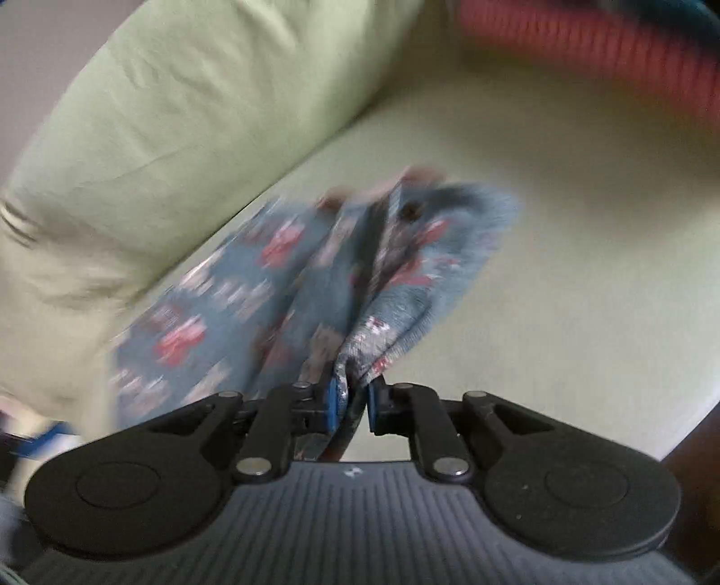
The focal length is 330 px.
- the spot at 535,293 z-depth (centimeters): 19.4
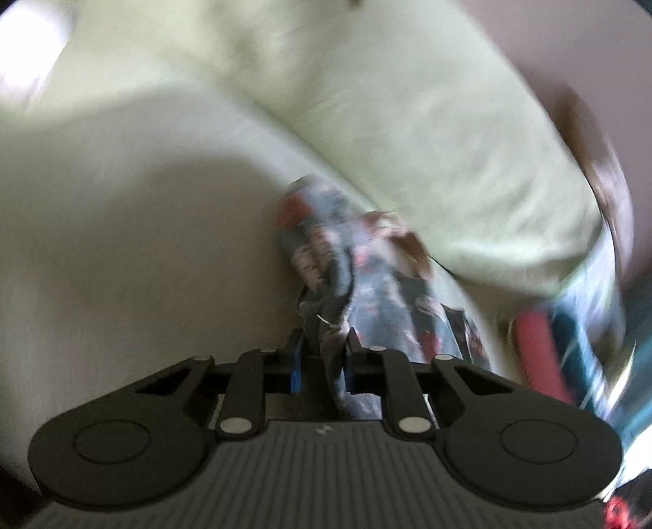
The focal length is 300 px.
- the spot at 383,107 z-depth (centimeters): 49.0
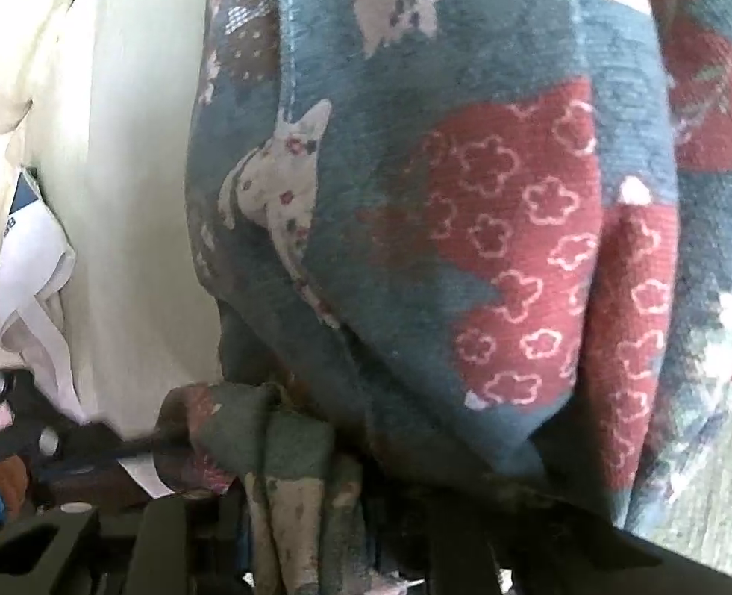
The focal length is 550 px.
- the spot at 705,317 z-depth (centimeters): 8.3
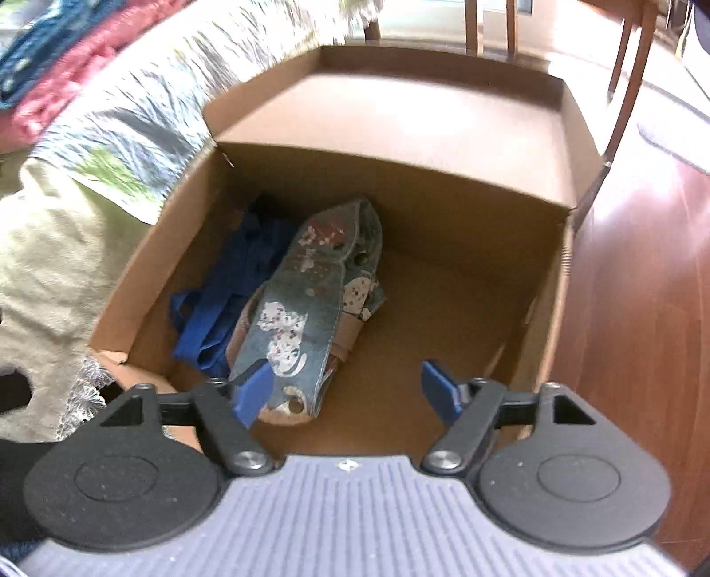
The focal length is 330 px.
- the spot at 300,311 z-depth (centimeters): 25.0
